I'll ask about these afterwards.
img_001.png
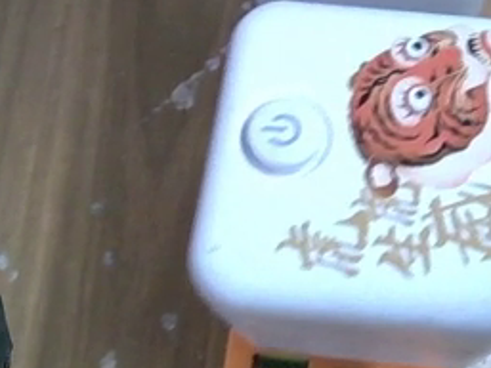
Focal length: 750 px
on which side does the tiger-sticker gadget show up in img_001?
Right.
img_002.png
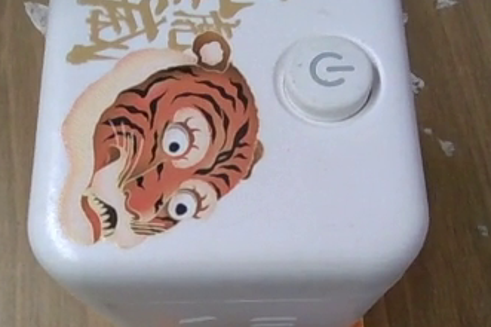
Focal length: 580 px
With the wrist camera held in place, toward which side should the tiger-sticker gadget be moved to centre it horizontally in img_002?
Right.
